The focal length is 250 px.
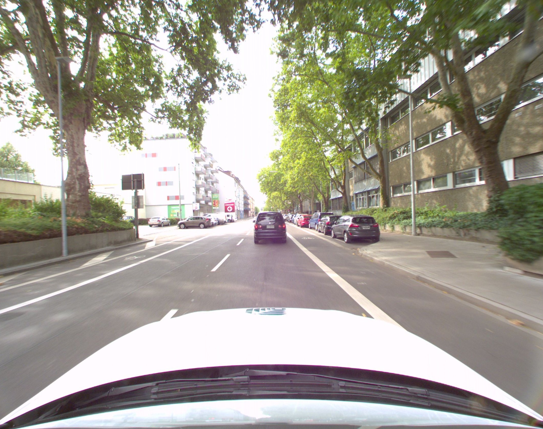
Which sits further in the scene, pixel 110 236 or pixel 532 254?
pixel 110 236

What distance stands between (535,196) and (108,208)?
20.9 metres

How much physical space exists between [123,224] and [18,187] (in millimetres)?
16426

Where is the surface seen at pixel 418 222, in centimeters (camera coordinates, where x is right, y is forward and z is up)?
(805, 1390, -43)

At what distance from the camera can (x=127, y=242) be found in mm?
15841

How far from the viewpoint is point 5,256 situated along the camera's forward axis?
324 inches

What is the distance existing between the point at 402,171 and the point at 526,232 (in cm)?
2206

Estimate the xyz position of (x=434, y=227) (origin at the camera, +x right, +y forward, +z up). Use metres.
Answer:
(8.02, 12.52, -0.65)

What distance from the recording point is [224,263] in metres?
8.05

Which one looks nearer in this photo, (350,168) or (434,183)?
(434,183)

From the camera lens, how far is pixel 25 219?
11.7m

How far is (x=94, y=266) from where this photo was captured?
874 cm

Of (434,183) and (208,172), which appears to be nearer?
(434,183)

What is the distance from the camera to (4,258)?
8.23 meters

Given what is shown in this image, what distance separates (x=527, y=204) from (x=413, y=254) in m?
3.52

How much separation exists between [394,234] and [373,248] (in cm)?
569

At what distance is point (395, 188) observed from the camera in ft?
89.3

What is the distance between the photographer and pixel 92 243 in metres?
12.5

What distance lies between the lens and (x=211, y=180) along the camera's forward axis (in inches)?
2556

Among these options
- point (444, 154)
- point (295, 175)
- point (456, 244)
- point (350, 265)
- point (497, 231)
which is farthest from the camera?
point (295, 175)

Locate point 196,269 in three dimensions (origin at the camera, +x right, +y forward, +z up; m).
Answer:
(-2.22, 7.21, -1.61)

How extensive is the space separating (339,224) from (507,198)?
28.7 ft

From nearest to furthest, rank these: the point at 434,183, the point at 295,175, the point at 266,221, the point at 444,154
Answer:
the point at 266,221, the point at 444,154, the point at 434,183, the point at 295,175
